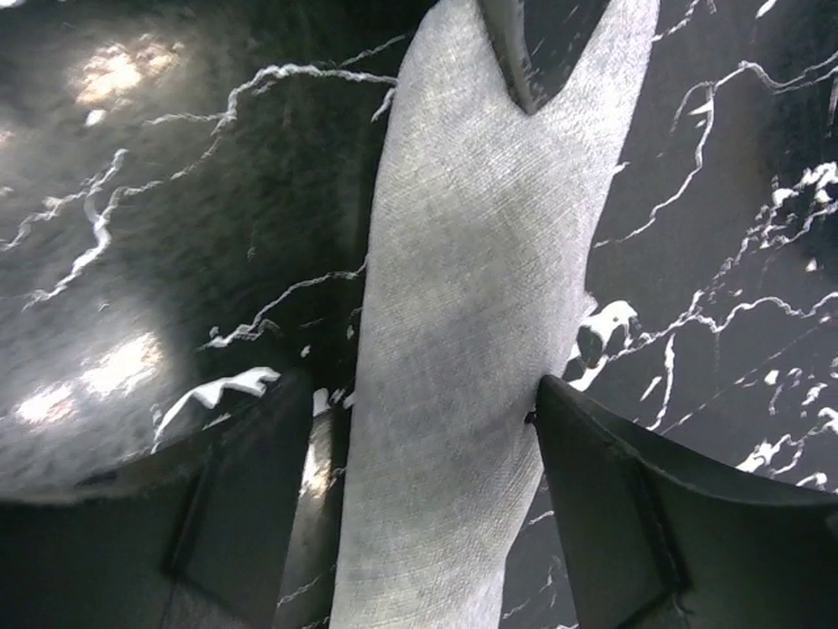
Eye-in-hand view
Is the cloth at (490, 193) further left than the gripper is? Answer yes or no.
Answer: no
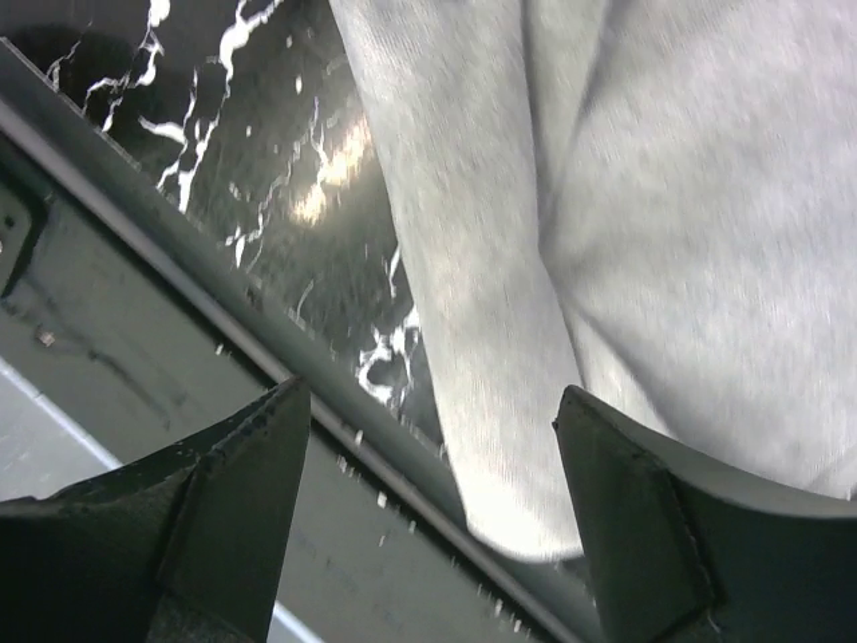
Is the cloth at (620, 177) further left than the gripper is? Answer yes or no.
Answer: no
